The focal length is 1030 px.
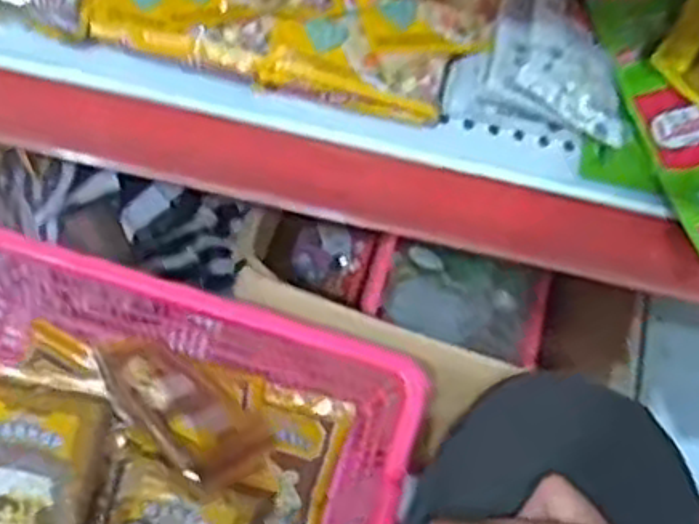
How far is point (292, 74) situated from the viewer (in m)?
0.482

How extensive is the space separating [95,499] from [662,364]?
0.533 meters

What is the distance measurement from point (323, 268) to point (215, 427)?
291mm

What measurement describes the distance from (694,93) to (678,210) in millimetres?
60

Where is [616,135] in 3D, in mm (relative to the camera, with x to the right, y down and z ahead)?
(125, -60, 507)

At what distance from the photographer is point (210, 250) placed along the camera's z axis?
789 mm

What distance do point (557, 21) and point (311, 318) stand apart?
0.270 metres

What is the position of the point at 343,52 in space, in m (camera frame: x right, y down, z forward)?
(-0.003, -0.099, 0.485)

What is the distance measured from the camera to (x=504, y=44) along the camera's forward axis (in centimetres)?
50.4

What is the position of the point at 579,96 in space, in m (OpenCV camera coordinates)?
(0.105, -0.077, 0.496)

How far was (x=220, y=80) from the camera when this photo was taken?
0.512 metres

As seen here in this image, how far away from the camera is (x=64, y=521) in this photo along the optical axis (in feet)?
1.843

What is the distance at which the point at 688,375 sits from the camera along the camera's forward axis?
917 mm

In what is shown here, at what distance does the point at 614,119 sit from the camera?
1.678 ft

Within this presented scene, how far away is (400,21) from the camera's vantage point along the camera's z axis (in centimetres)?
49.8

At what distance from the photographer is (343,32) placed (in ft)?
1.599
